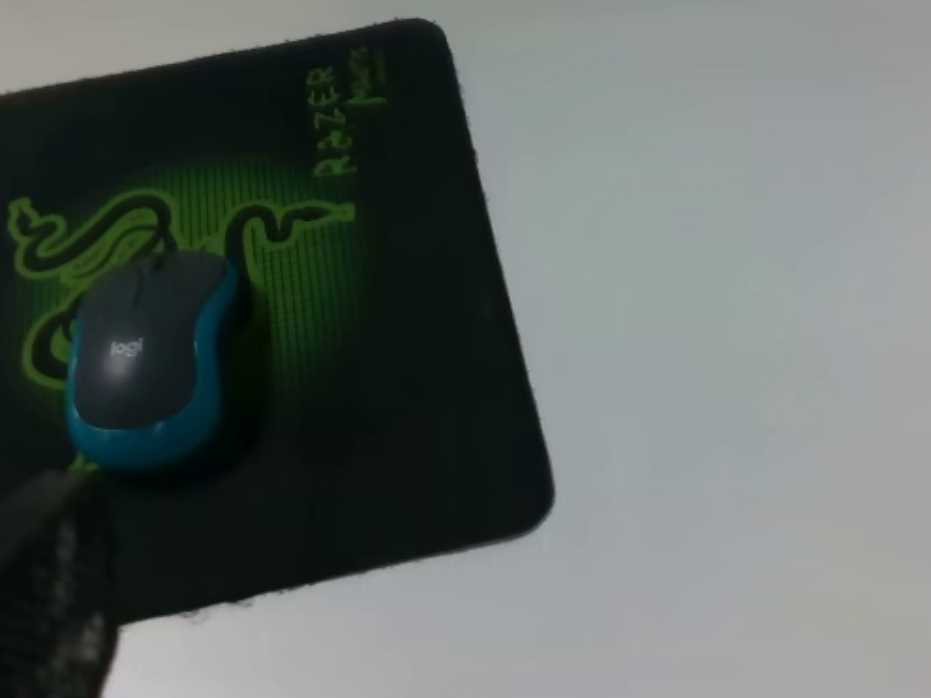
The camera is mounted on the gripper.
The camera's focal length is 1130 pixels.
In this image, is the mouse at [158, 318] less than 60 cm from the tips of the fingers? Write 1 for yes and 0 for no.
1
